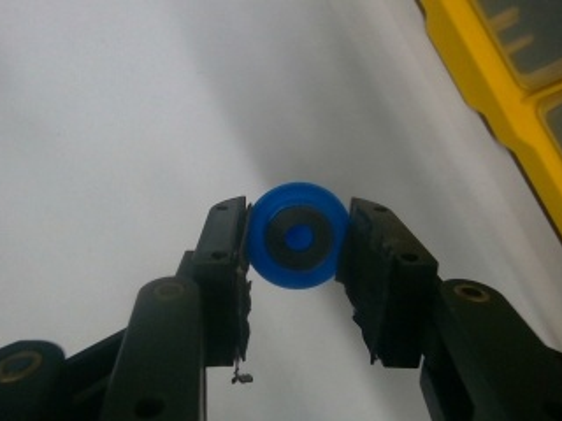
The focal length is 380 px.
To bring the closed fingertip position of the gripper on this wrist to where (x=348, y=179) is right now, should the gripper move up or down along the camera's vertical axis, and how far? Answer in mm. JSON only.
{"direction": "up", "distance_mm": 23}

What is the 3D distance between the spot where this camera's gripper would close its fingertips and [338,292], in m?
0.108

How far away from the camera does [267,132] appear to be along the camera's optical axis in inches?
8.14

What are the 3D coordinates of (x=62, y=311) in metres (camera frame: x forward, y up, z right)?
(0.195, -0.054, -0.116)

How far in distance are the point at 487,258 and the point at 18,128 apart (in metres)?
0.264

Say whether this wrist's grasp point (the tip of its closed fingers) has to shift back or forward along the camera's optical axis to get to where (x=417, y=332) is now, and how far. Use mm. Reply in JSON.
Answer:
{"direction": "back", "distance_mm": 37}

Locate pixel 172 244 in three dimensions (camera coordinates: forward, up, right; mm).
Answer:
(201, -18, -58)

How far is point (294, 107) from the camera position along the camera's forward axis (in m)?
0.208

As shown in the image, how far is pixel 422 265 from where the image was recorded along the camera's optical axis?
0.071 m

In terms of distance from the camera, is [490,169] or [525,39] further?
[490,169]

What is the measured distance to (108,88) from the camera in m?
0.199

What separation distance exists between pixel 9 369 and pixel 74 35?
200 millimetres

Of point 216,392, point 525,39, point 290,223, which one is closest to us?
point 290,223

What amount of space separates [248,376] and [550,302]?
0.566 ft

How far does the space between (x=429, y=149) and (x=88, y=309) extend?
0.204 meters

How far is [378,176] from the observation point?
212 mm

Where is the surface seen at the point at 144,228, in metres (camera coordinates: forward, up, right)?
(0.200, -0.010, -0.073)

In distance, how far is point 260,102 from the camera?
8.13 inches

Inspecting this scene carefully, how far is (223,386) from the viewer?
203 millimetres

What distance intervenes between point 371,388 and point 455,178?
0.125m

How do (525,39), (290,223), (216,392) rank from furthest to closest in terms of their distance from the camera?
(216,392)
(525,39)
(290,223)

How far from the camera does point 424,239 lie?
214 mm

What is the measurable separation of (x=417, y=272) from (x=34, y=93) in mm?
212

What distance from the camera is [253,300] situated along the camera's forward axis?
20.5 centimetres

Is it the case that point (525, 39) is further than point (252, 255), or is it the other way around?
point (525, 39)

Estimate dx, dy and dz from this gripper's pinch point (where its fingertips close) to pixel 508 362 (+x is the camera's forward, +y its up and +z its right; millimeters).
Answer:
(-59, -15, 29)

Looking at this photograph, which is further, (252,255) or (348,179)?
(348,179)
